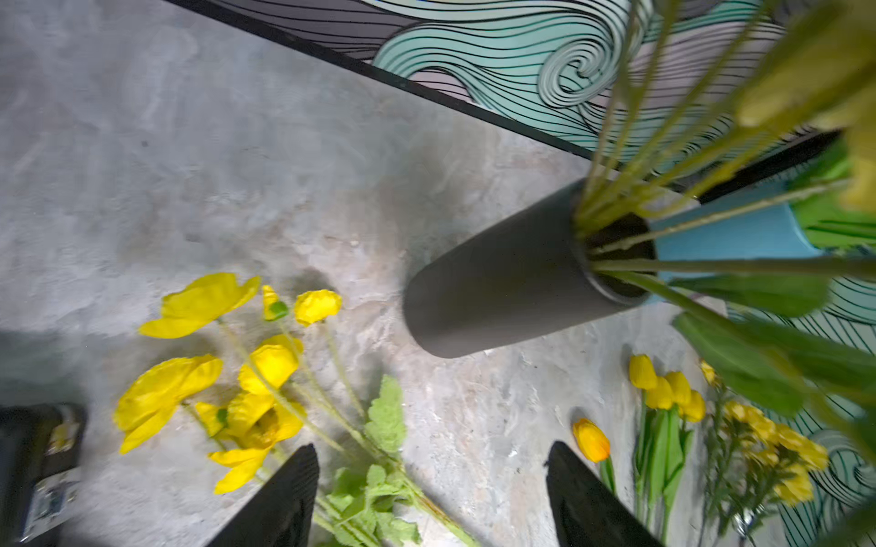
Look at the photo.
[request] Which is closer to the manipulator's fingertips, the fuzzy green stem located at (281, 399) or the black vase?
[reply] The black vase.
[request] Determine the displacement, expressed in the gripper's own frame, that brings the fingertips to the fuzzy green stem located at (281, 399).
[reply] Left 12.0 cm, then down 10.2 cm, then forward 11.5 cm.
